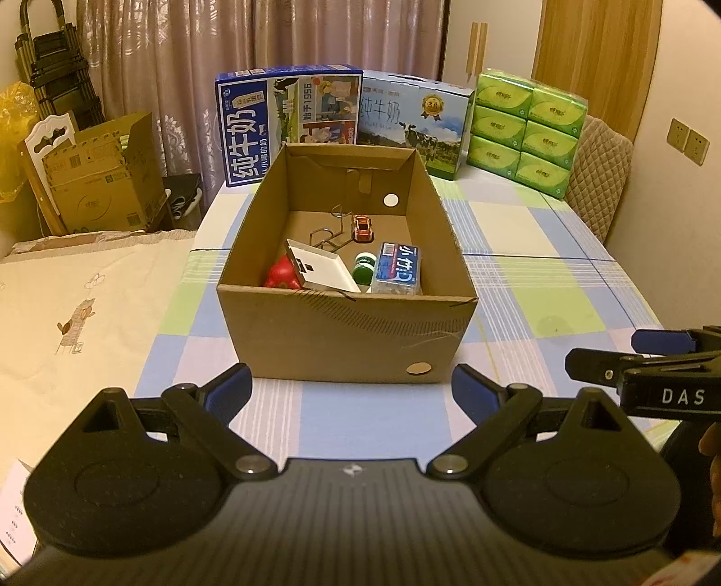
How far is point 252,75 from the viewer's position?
49.6 cm

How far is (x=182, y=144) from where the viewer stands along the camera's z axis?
1.51 meters

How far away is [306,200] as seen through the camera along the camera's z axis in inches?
21.96

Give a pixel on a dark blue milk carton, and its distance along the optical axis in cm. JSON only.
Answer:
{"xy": [288, 121], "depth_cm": 57.7}

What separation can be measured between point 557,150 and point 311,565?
2.720 ft

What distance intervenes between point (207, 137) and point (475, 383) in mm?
1766

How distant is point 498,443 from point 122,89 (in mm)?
2024

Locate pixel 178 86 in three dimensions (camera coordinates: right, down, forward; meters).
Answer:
(-0.869, -0.989, 1.298)

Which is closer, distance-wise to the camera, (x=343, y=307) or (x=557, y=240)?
(x=343, y=307)

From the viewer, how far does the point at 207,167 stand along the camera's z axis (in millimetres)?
1600

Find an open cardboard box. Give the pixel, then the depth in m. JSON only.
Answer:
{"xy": [347, 333], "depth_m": 0.280}

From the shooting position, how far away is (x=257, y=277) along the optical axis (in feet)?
1.23

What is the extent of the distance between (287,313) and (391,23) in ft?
4.99

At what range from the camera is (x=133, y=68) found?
1.17 m

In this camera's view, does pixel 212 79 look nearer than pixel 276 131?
No

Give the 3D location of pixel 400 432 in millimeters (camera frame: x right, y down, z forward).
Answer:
(46, 142, 301)

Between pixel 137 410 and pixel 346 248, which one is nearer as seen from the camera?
pixel 137 410

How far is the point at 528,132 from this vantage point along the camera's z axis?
0.64 m

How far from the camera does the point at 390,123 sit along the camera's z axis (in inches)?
26.36
